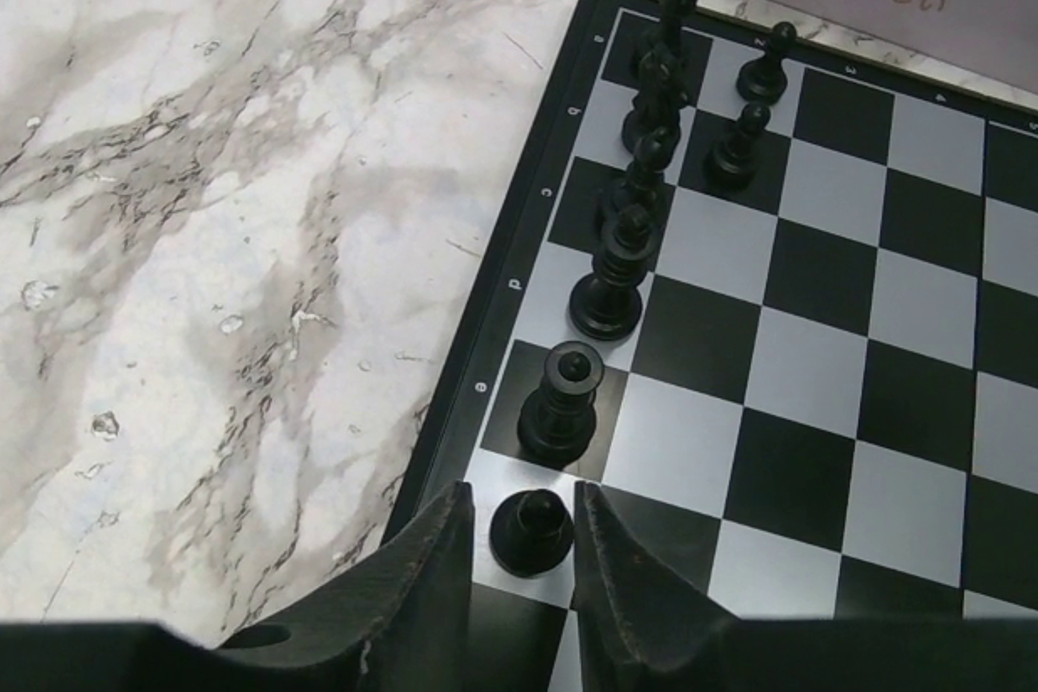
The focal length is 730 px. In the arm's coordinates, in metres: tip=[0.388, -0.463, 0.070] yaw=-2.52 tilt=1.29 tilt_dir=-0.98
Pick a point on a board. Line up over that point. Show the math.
Board: pixel (914, 435)
Spot straight below the gripper: (515, 529)
Gap right in the image: about 0.108 m
Gap up in the image: about 0.027 m
Image right, in the arm's axes = (cos(yaw), sin(yaw)) = (cos(-2.52), sin(-2.52)) = (-0.813, -0.582)
Image up, in the arm's axes = (-sin(yaw), cos(yaw)) = (0.582, -0.813)
Move = gap right * image right + gap up * image up = 0.108 * (-0.813, -0.582) + 0.027 * (0.582, -0.813) = (-0.072, -0.085) m
New position = tip + move = (0.388, -0.463) + (-0.072, -0.085) = (0.316, -0.548) m
Length of the move = sqrt((-0.072)^2 + (-0.085)^2) = 0.111 m
Already lined up (within 0.02 m)? 0.111 >= 0.02, so no
